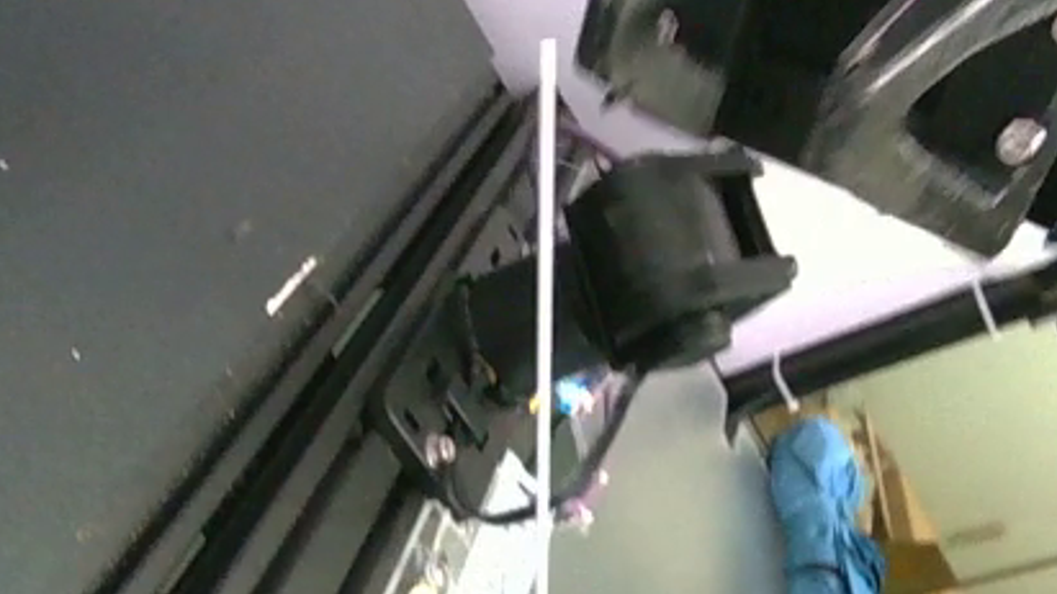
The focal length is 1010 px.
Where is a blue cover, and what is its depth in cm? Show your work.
Position in the image: (819, 484)
Edge pixels: (785, 546), (864, 534)
Span in pixels = √((864 − 785)² + (546 − 534)²) = 80 px
Real span ≈ 6.1 cm
Distance from the camera = focal length × real span ÷ span in pixels = 1010 × 6.1 ÷ 80 = 77.0 cm
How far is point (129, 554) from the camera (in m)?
0.292
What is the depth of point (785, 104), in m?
0.203
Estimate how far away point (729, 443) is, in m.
0.792
